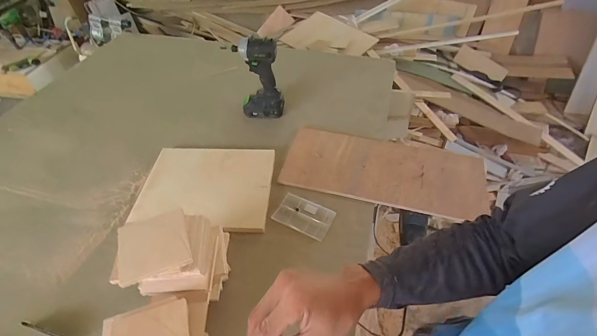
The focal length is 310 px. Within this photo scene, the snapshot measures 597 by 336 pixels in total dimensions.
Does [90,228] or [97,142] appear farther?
[97,142]

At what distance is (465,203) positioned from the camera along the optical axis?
0.738 meters

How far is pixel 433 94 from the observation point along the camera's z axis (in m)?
1.421

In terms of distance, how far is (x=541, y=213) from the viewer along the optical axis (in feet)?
1.052

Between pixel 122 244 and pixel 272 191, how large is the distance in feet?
1.225

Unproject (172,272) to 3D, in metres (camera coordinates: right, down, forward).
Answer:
(-0.184, 0.153, 0.461)

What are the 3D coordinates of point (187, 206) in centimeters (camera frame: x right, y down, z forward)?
(-25.1, 8.7, 70.9)

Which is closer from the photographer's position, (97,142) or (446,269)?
(446,269)

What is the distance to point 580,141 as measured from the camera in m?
1.746

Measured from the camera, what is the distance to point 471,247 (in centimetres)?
37.6

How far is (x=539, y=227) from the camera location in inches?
12.75

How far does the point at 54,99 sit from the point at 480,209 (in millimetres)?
1350

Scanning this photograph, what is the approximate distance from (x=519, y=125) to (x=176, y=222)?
5.941 feet

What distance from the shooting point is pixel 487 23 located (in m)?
1.558

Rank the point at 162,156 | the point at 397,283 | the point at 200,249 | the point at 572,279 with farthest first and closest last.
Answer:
1. the point at 162,156
2. the point at 200,249
3. the point at 397,283
4. the point at 572,279

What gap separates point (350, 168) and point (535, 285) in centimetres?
55.6

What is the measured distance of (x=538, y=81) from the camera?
1.830m

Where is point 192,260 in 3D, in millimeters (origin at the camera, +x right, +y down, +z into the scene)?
(-157, 138, 467)

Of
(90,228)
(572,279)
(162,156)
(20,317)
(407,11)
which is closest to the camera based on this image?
(572,279)

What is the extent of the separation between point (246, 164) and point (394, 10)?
63.60 inches

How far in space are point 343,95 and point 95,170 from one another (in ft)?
2.947

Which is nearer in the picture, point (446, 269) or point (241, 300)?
point (446, 269)

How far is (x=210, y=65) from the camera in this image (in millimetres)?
1255
